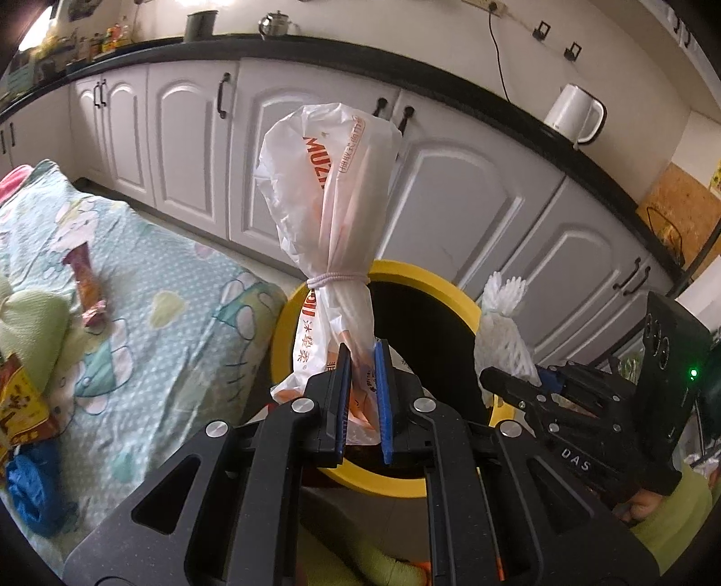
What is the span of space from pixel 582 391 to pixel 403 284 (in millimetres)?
251

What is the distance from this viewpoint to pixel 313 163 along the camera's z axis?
0.378 ft

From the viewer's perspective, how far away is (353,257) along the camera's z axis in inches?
4.96

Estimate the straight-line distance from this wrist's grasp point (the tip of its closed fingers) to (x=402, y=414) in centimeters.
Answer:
5.7

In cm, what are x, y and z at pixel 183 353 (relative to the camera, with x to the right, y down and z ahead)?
(-11.9, 4.4, 15.6)

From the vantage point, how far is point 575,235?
524 mm

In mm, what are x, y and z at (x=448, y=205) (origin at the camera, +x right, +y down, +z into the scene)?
(200, -186, 594)

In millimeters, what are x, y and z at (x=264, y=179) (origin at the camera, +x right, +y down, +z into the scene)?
(-47, -52, 123)

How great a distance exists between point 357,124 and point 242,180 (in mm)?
716

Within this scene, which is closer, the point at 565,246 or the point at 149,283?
the point at 149,283

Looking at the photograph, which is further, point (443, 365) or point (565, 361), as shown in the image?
point (565, 361)

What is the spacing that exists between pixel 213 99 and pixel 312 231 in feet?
2.367

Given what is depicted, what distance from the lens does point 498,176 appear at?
1.669 feet

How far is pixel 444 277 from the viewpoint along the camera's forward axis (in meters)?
0.732

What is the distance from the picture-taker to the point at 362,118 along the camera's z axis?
0.102 m

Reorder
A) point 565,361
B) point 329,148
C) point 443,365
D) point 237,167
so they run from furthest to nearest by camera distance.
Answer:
point 565,361
point 237,167
point 443,365
point 329,148

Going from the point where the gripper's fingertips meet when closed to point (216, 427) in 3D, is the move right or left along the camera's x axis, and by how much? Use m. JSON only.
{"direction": "left", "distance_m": 0.040}

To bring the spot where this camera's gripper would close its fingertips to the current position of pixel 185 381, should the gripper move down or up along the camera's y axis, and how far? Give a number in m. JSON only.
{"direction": "down", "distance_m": 0.025}

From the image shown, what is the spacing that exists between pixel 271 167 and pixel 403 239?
0.596 metres

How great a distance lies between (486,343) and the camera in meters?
0.186

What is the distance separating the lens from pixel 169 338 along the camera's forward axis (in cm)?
15.9

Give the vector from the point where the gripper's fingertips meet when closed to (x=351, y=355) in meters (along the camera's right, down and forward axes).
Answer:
(-0.004, -0.006, -0.015)

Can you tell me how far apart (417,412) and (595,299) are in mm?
872

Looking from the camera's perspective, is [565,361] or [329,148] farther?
[565,361]

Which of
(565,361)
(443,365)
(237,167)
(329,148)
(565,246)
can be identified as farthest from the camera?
(565,361)

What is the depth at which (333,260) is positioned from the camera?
0.410 feet

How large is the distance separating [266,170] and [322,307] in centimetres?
7.2
